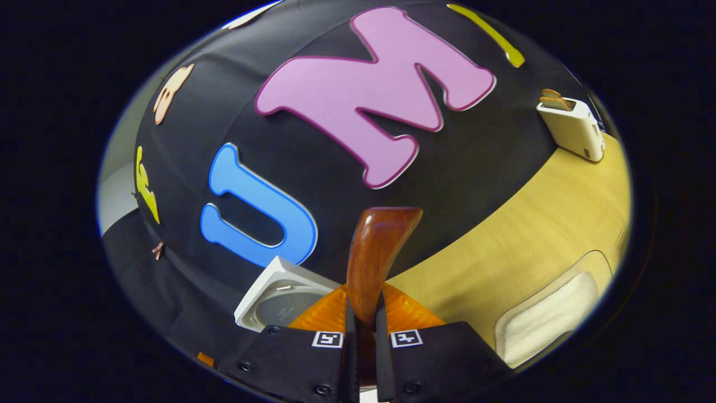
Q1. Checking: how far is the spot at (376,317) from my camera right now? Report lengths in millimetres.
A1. About 90 millimetres.

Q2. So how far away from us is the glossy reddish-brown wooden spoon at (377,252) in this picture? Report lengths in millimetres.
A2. About 84 millimetres.

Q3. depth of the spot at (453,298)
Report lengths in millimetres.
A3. About 355 millimetres.

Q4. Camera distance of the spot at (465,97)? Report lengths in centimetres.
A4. About 21.5 centimetres.

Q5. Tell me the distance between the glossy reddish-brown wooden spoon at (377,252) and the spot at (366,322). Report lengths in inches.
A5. About 2.2 inches.

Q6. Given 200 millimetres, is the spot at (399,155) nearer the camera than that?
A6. Nope.

